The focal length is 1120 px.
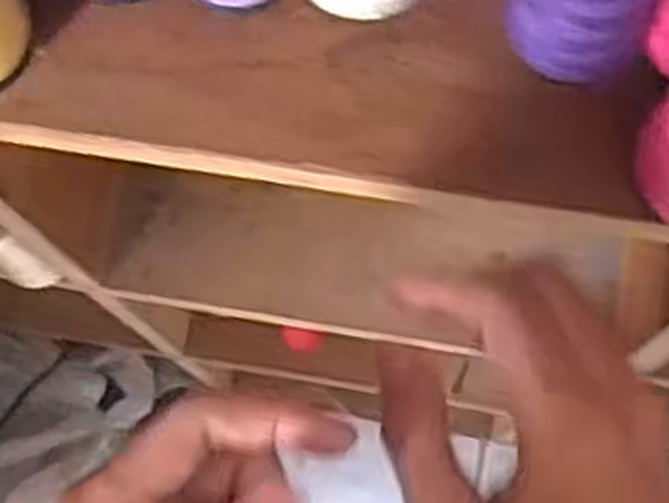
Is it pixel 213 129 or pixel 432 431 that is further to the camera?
pixel 213 129

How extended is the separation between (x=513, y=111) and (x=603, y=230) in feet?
1.040

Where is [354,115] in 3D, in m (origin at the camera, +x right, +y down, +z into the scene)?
(0.007, -0.049, 0.401)

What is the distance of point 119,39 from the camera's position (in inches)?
15.98

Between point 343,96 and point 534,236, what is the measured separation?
12.01 inches

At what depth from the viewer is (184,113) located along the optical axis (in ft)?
1.319

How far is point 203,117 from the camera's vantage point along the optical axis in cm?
40.2

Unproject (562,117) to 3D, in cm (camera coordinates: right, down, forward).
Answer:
(8.0, -4.7, 39.0)

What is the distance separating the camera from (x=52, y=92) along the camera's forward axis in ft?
1.317

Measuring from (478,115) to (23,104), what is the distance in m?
0.165

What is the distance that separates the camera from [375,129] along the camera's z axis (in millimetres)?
400

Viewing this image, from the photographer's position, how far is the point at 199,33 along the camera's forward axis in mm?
409

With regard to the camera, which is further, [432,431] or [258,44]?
[258,44]

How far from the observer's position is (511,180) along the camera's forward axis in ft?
1.300

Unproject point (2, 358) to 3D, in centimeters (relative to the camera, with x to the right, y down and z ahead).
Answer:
(-32.9, 10.4, 112.4)

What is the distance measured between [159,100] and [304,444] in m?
0.152

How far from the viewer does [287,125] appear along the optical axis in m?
0.402

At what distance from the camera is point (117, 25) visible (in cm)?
40.7

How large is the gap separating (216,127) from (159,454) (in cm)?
14.3
